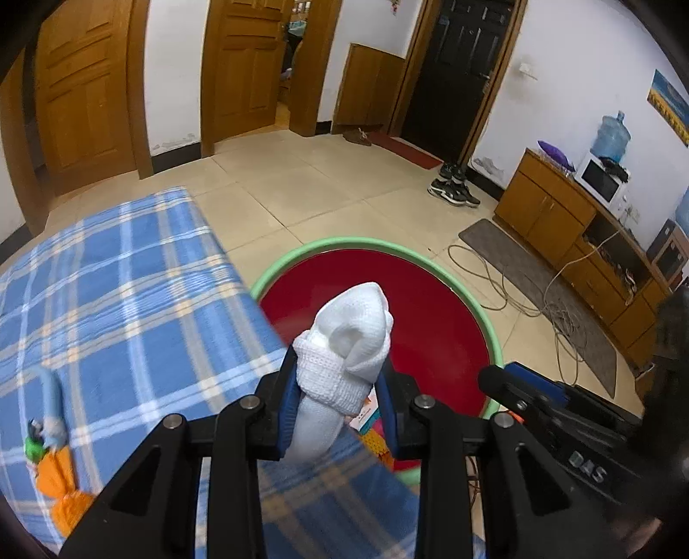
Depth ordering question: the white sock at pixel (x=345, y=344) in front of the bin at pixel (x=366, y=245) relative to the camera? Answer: Yes
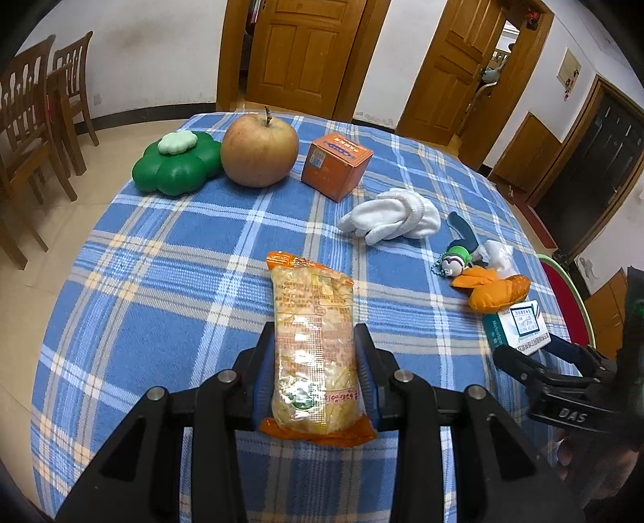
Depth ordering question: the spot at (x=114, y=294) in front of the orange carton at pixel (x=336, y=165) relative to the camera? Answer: Yes
